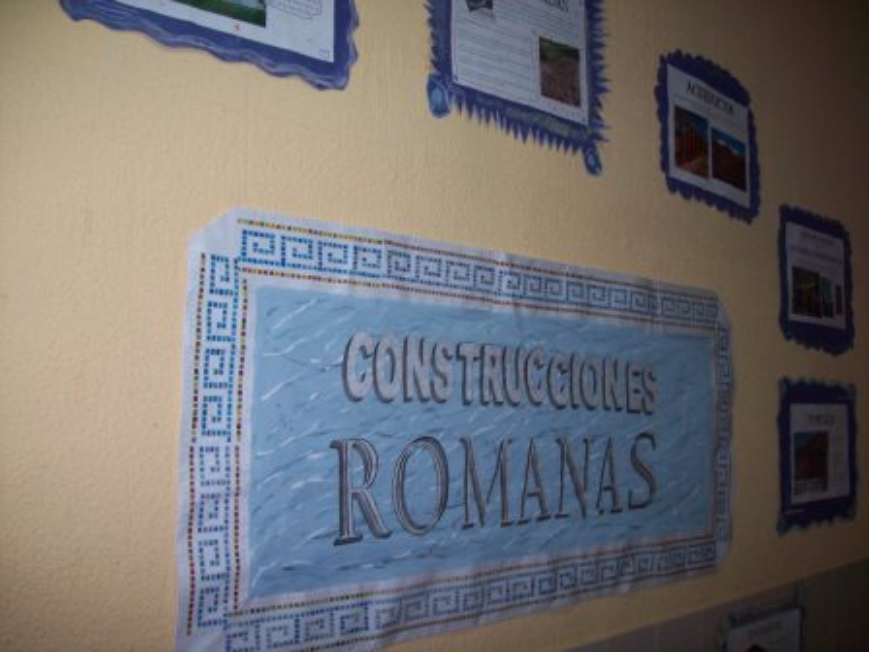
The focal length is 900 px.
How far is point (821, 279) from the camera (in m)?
2.017
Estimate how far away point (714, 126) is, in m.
1.710
